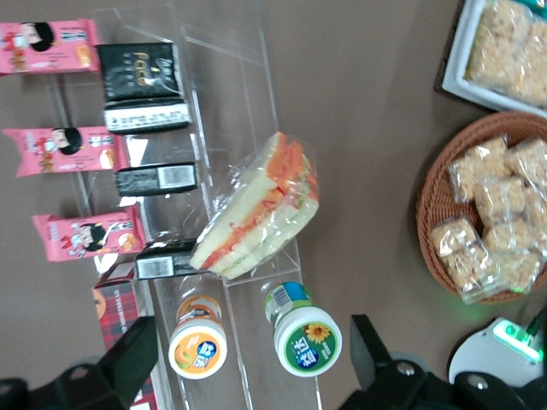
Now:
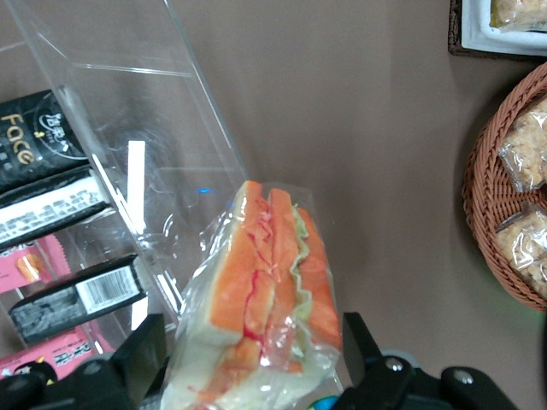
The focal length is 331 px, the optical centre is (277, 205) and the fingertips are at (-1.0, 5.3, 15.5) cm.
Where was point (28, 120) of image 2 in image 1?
[151, 59]
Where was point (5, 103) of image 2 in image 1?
[138, 44]
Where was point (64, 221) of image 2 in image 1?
[162, 127]
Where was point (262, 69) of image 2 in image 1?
[298, 66]
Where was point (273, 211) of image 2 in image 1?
[292, 151]
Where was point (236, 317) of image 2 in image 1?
[278, 178]
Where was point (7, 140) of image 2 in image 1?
[134, 67]
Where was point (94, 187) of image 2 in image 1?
[185, 111]
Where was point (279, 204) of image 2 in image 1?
[296, 149]
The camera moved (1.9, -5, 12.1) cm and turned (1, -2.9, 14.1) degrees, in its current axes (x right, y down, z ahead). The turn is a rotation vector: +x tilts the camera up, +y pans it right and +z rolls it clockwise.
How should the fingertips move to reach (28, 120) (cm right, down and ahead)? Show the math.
In image 1: (151, 59)
Lens distortion: small
Without the rotation = (151, 59) rotated by (-1, 2.9, -14.1) degrees = (140, 101)
Disparity in x = 140 − 28 = 112 px
Pixels from centre = 140 − 277 = -137 px
Depth = (focal length × move right − pixels from centre × move ahead) ÷ disparity = (331 × 1.9 − (-137) × 12.1) ÷ 112 = (628.9 − (-1657.7)) ÷ 112 = 2286.6 ÷ 112 = 20.4 cm
Right of the camera ≈ -15.6 cm
Down from the camera ≈ -5.3 cm
From the fingertips = (right, down, depth) − fingertips = (-15.6, -5.3, 20.4) − (-1.0, 5.3, 15.5) = (-14.6, -10.6, 4.9) cm
Would closing now pinch that exact spot? no
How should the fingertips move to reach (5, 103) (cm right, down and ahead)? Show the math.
In image 1: (138, 44)
Lens distortion: small
Without the rotation = (138, 44) rotated by (-1, 2.9, -14.1) degrees = (125, 90)
Disparity in x = 125 − 5 = 120 px
Pixels from centre = 125 − 277 = -152 px
Depth = (focal length × move right − pixels from centre × move ahead) ÷ disparity = (331 × 1.9 − (-152) × 12.1) ÷ 120 = (628.9 − (-1839.2)) ÷ 120 = 2468.1 ÷ 120 = 20.6 cm
Right of the camera ≈ -17.2 cm
Down from the camera ≈ -6.4 cm
From the fingertips = (right, down, depth) − fingertips = (-17.2, -6.4, 20.6) − (-1.0, 5.3, 15.5) = (-16.2, -11.7, 5.1) cm
Would closing now pinch that exact spot? no
